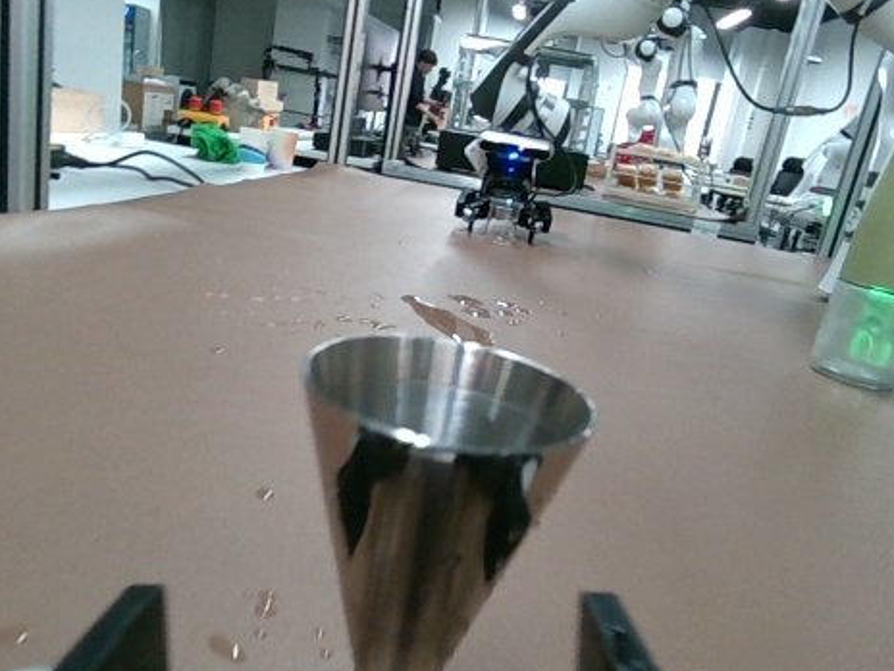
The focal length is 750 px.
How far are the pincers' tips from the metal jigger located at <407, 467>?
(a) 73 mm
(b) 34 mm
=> (a)
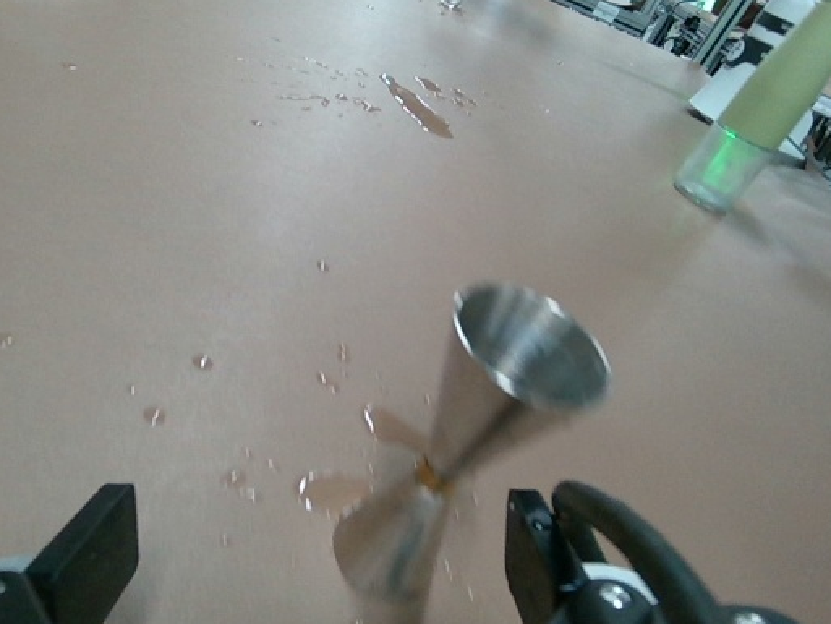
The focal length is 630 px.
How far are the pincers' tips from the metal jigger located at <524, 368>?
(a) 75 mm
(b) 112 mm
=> (a)
